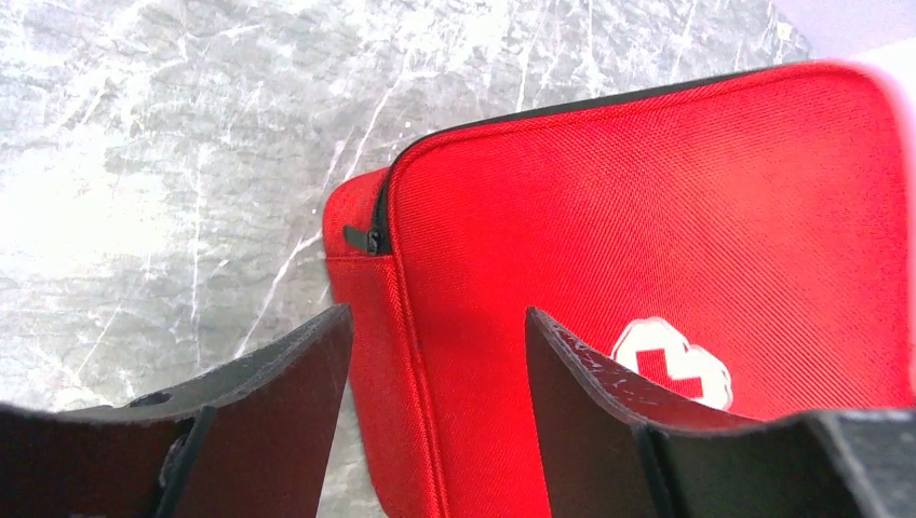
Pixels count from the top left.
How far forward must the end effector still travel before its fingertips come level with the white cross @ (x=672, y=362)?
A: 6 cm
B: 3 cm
B: 3 cm
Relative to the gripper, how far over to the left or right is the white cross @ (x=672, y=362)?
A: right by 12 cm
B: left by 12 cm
A: right by 12 cm
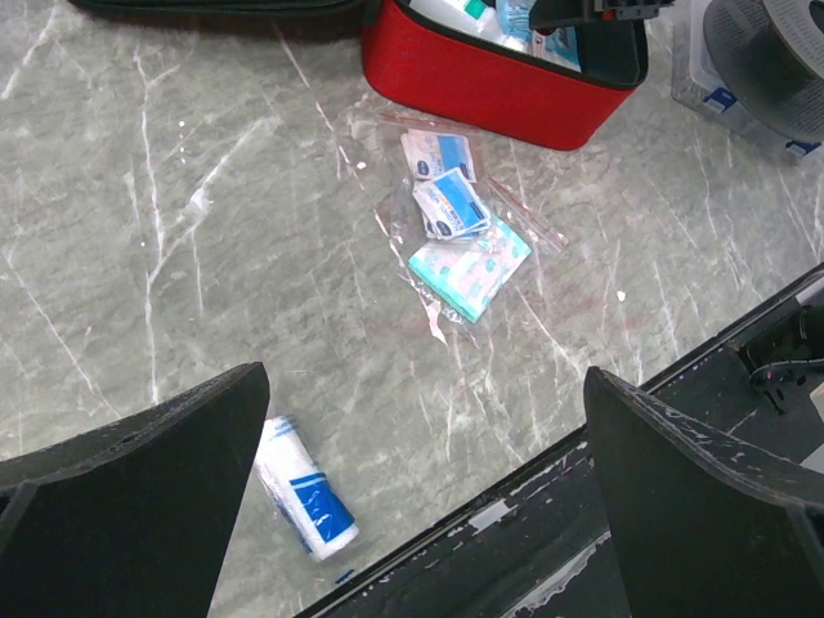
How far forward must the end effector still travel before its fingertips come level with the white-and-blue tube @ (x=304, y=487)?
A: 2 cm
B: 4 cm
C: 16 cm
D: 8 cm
B: 4 cm
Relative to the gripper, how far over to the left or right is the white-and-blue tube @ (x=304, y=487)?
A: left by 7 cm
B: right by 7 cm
A: left by 7 cm
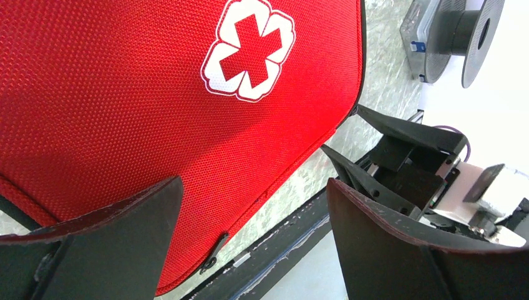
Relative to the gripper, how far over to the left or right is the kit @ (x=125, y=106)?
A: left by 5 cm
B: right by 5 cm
A: left by 5 cm
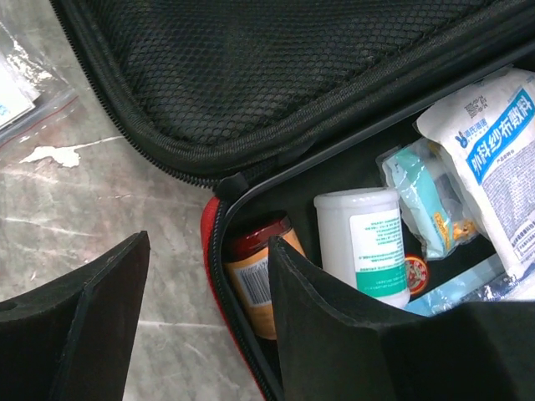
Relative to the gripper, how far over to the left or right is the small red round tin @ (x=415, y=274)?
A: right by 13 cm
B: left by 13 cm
A: right by 13 cm
